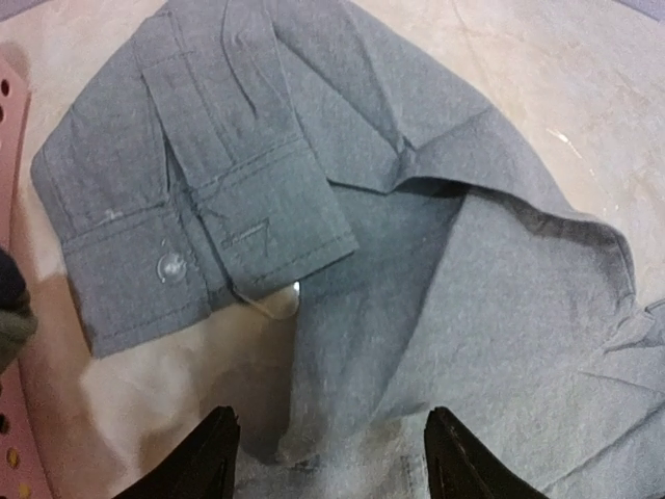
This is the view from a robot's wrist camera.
Q: Would turning the camera left swing it away from or toward the button at column 171, row 267?
A: toward
Q: If I flick the button at column 171, row 267 sideways toward whichever left-or-right border of the image is farthest, does it go right or left?
A: right
